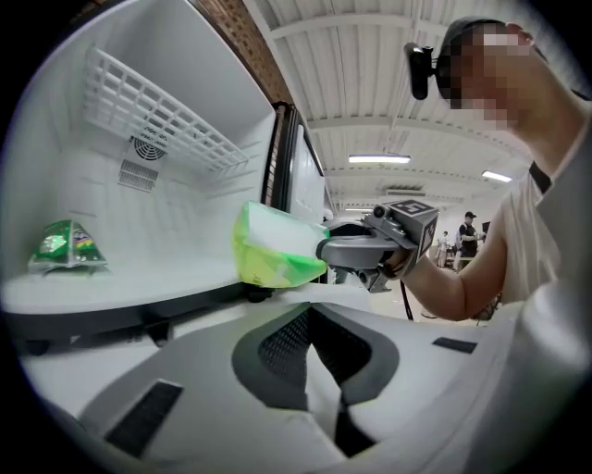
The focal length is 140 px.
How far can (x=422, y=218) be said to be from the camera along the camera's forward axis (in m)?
0.148

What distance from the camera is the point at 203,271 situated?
297mm

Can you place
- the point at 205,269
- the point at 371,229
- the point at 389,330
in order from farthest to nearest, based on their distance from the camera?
1. the point at 205,269
2. the point at 371,229
3. the point at 389,330

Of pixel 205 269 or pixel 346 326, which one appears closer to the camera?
pixel 346 326

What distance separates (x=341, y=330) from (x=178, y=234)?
343mm

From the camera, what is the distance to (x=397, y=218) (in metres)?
0.179

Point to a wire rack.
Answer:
(157, 116)

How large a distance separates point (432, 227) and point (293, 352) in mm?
214

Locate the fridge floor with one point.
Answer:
[166,278]

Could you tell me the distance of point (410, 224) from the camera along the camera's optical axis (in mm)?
158

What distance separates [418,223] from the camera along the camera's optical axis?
14.6 centimetres

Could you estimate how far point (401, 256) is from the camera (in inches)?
6.40

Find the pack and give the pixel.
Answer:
(273, 255)

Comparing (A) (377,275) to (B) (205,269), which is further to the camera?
(B) (205,269)

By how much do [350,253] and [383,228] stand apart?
79mm

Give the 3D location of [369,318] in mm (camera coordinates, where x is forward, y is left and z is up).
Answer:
(74, -37, -50)

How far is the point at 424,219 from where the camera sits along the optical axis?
0.145 m

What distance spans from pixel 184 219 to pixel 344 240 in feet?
1.069

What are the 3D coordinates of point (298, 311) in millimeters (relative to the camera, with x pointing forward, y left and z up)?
(91, 7, -53)

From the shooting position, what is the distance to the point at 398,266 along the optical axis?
17.2cm
